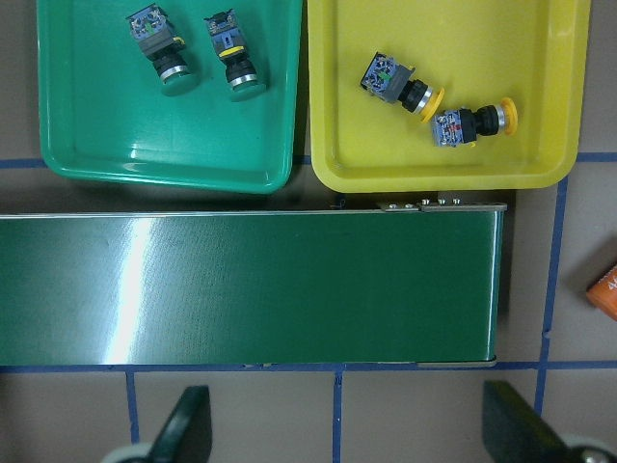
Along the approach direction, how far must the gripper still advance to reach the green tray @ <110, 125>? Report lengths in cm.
roughly 32.3 cm
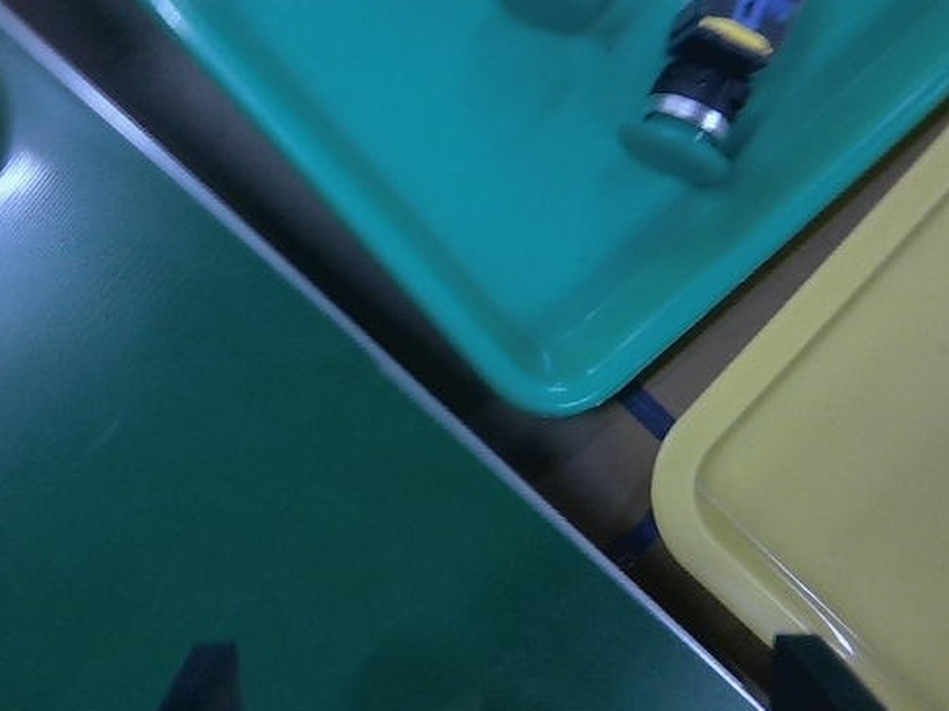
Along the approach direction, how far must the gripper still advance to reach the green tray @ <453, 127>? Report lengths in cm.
roughly 16.7 cm
